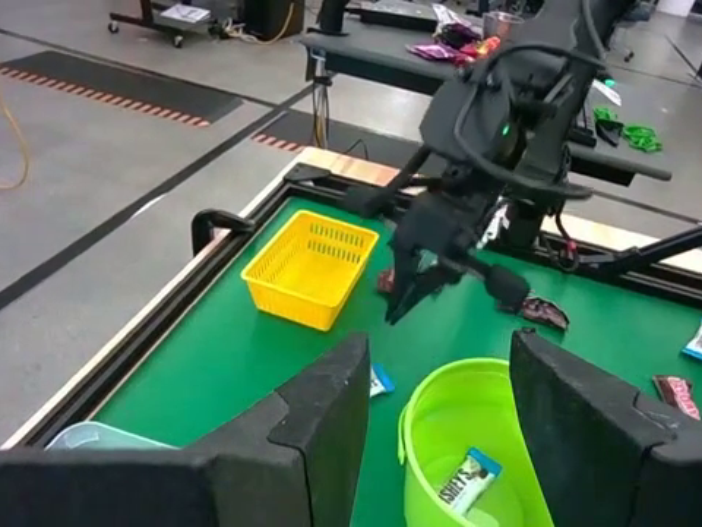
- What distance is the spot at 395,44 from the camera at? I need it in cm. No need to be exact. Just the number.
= 101
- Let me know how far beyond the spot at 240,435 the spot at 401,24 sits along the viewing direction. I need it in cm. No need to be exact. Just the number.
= 106
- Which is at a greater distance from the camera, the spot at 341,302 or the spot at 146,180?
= spot at 146,180
